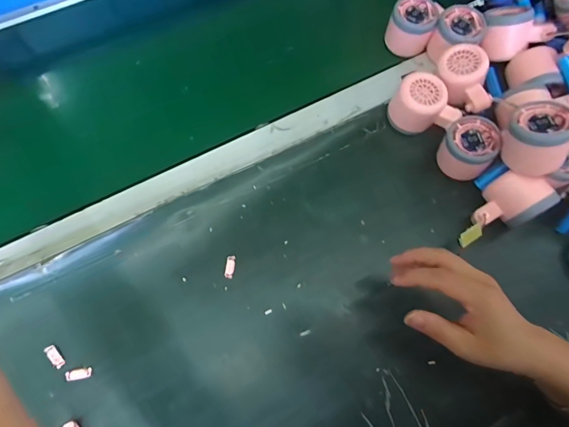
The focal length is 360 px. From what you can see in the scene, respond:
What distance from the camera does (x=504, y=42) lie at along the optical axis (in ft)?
1.490

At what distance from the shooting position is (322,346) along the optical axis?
1.239 feet

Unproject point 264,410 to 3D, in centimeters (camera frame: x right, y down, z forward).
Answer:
(-1.9, 19.3, 35.9)

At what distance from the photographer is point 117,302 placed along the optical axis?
391mm

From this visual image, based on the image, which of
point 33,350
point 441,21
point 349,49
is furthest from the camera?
point 349,49

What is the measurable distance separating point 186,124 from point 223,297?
627 mm

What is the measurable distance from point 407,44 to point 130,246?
430 mm

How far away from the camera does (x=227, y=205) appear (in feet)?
1.388

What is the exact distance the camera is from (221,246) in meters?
0.408

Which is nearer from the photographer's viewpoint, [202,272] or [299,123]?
[202,272]

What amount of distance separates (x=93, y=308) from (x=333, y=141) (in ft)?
1.067

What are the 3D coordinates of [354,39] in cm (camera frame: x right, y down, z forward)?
(15.3, -38.1, 79.3)

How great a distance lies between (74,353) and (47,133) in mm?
449

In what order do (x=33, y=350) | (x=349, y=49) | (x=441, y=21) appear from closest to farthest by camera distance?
(x=33, y=350), (x=441, y=21), (x=349, y=49)

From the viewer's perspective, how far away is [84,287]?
389 mm

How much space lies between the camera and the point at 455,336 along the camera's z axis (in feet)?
0.930

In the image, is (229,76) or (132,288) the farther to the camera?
(229,76)

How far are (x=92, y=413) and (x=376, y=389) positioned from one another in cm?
27.8

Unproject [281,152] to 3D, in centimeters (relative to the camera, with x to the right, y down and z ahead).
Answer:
(-0.3, -7.5, 44.5)

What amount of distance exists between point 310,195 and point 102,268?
239 millimetres

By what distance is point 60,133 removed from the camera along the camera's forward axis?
673mm

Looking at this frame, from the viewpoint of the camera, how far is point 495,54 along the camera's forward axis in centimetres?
46.4
